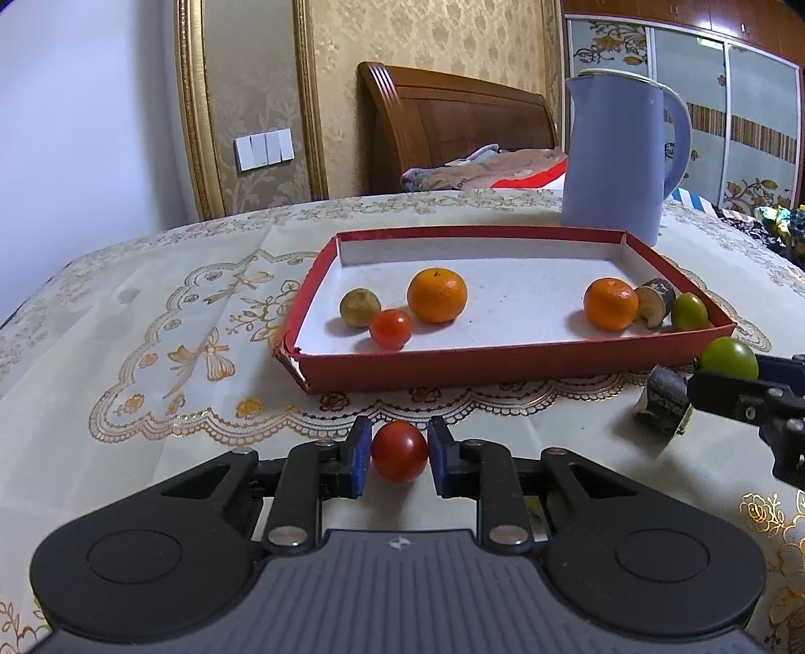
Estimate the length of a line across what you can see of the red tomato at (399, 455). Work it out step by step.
Real size ≈ 2.4 cm
Edge pixels: (399, 420), (399, 483)
Apparent size = 483 - 420 = 63 px
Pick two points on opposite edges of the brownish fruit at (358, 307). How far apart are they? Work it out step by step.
Real size ≈ 2.8 cm
Edge pixels: (346, 323), (372, 291)
Apparent size = √((372 - 346)² + (323 - 291)²) = 41 px
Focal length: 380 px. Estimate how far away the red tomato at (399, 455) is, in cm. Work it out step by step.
Depth = focal length · real size / apparent size = 380 · 2.4 / 63 = 14.5 cm
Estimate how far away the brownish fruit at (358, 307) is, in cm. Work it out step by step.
Depth = focal length · real size / apparent size = 380 · 2.8 / 41 = 26.0 cm
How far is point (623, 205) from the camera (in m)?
0.39
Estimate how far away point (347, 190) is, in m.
1.17
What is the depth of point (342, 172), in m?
1.13
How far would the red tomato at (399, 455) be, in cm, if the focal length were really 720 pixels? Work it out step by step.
Depth = focal length · real size / apparent size = 720 · 2.4 / 63 = 27.4 cm
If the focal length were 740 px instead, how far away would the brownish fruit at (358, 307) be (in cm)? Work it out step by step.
Depth = focal length · real size / apparent size = 740 · 2.8 / 41 = 50.5 cm
